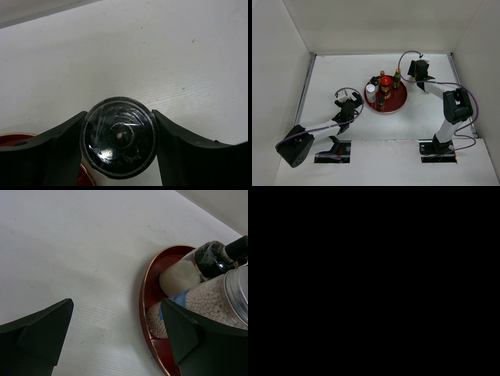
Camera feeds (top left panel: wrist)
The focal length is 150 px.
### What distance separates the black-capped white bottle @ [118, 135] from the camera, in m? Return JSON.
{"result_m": 0.107}

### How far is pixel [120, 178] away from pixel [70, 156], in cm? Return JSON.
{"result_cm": 5.6}

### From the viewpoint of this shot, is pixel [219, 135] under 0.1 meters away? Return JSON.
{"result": false}

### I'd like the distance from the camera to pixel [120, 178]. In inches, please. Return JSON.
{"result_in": 4.1}

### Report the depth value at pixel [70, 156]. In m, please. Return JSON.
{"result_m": 0.062}

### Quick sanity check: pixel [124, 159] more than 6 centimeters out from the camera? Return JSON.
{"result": true}

